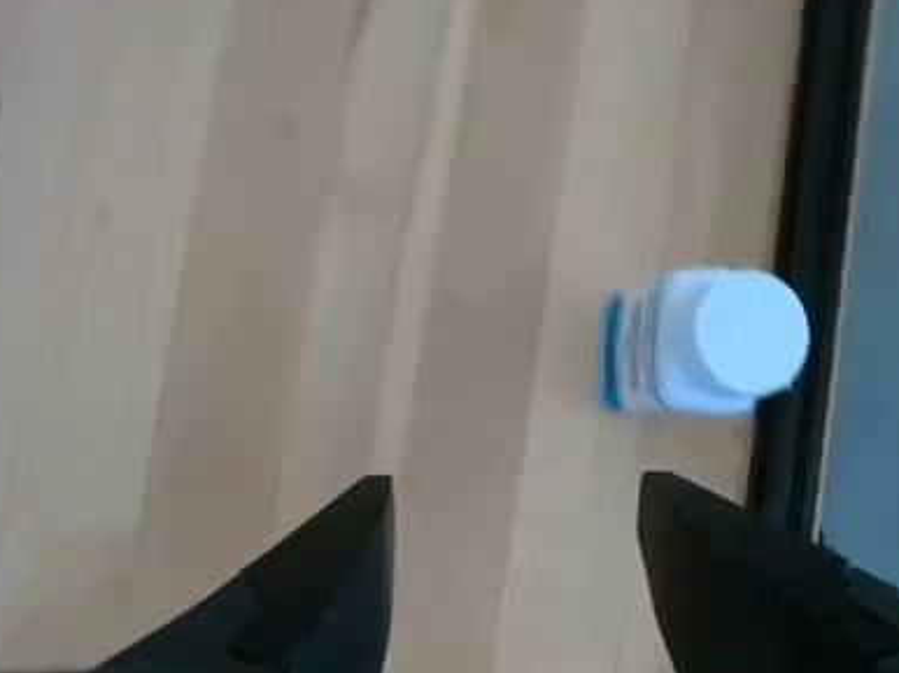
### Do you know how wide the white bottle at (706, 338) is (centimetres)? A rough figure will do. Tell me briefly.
The real width of the white bottle at (706, 338) is roughly 5cm.

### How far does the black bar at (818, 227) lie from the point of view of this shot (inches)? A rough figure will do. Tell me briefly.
The distance between the lens and the black bar at (818, 227) is 13in.

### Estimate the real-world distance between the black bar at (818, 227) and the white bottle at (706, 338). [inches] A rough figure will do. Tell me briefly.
The straight-line distance between the black bar at (818, 227) and the white bottle at (706, 338) is 5in.

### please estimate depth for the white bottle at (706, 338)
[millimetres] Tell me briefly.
The white bottle at (706, 338) lies at roughly 234mm from the camera.

